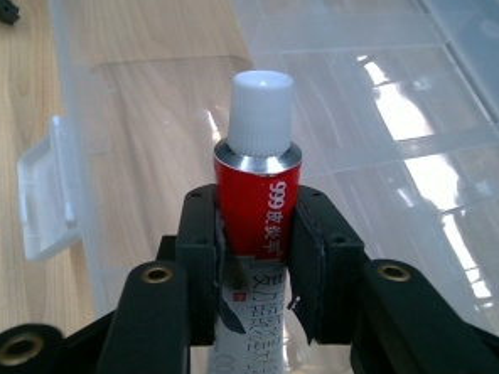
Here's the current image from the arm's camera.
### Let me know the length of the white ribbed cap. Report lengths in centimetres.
1.9 cm

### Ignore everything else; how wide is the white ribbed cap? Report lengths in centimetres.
1.4 cm

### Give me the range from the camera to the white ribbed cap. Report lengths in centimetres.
8.2 cm

